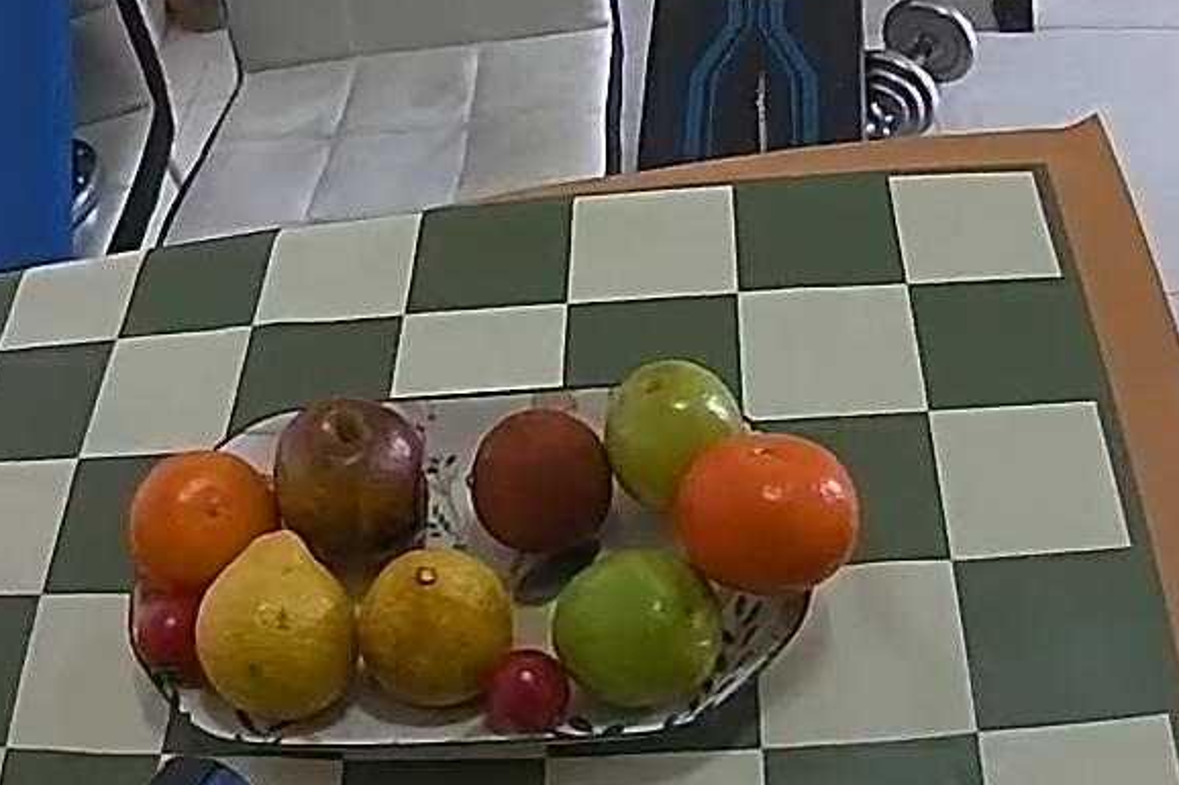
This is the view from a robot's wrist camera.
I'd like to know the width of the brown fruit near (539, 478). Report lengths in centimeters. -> 5 cm
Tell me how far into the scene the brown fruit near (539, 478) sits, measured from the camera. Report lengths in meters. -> 0.47 m
